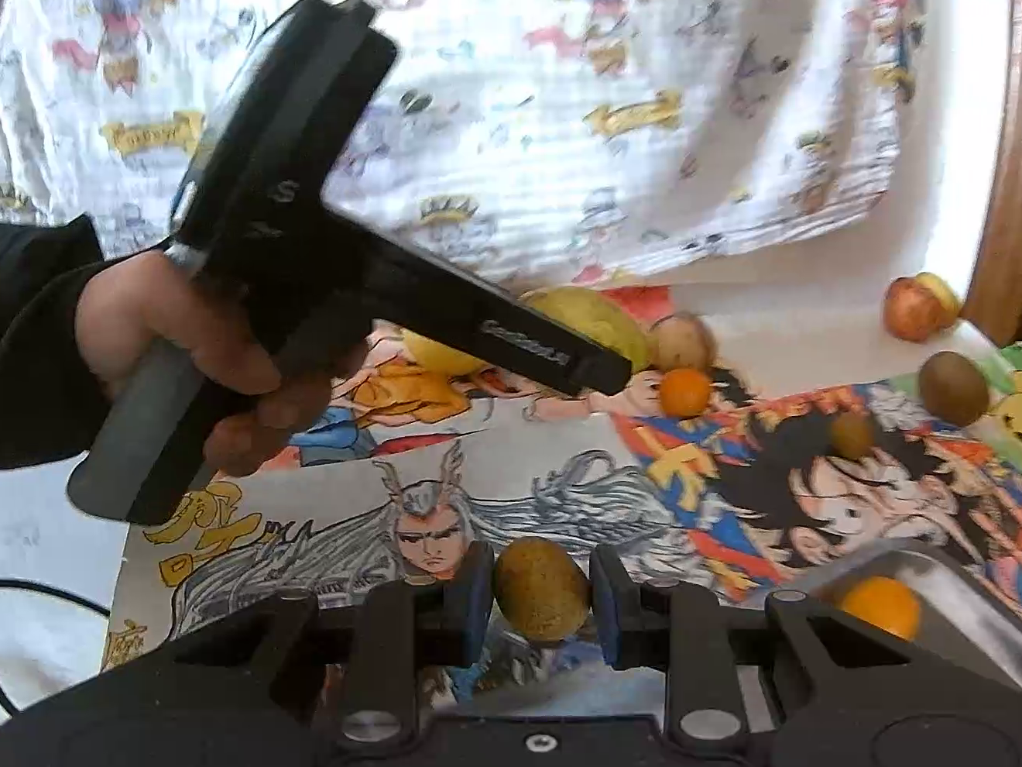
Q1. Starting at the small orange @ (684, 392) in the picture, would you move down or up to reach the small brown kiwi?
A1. Down.

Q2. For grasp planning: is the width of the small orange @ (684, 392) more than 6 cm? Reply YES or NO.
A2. NO.

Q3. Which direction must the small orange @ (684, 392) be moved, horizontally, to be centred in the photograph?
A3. Left.

